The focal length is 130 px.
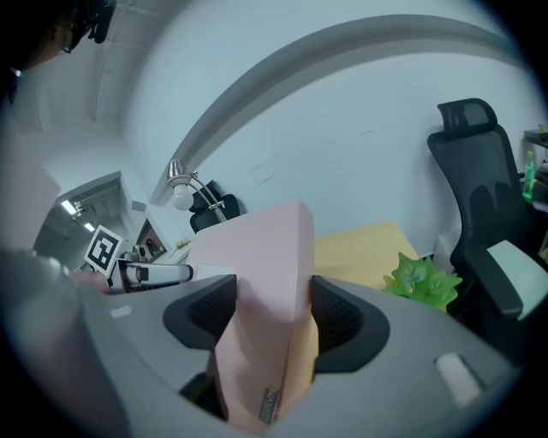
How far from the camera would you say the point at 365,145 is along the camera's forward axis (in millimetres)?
511

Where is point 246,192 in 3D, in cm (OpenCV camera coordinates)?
(-19.6, -15.8, 87.6)

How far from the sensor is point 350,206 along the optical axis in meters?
0.67

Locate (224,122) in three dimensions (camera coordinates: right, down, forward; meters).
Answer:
(-0.320, -0.595, 0.700)

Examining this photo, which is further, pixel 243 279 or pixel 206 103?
pixel 206 103

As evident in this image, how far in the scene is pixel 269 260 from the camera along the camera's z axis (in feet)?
0.31

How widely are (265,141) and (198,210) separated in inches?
29.84

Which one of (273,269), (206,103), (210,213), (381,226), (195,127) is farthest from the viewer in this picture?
(210,213)

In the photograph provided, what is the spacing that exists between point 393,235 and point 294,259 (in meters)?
0.34

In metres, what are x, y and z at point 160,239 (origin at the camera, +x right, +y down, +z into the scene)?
(-1.756, 0.375, 1.597)

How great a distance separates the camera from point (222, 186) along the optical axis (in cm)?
93.3

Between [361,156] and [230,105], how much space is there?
78.4 centimetres

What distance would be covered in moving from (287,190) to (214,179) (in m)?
0.58

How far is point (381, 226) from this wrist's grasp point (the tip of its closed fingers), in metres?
0.38

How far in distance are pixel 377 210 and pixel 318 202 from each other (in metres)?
0.34

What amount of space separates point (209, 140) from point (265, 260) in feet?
3.31

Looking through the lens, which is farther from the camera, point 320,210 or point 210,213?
point 210,213

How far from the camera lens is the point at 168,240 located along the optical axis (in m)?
1.48

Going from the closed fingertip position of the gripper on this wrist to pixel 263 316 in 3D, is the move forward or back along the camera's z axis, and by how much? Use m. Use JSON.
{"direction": "back", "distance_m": 0.027}

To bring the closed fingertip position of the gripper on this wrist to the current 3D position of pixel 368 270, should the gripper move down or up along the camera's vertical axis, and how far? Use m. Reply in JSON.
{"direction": "down", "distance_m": 0.062}

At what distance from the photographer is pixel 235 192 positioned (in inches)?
35.83

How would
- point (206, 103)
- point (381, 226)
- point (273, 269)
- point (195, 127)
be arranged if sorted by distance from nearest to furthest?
1. point (273, 269)
2. point (381, 226)
3. point (206, 103)
4. point (195, 127)

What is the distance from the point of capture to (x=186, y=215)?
1.30 m

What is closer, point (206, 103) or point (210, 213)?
point (206, 103)

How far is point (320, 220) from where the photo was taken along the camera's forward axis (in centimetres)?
76.8

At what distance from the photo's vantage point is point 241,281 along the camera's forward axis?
9.7 cm

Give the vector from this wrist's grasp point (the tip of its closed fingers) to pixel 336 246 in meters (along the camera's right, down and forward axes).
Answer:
(0.182, 0.037, 0.230)
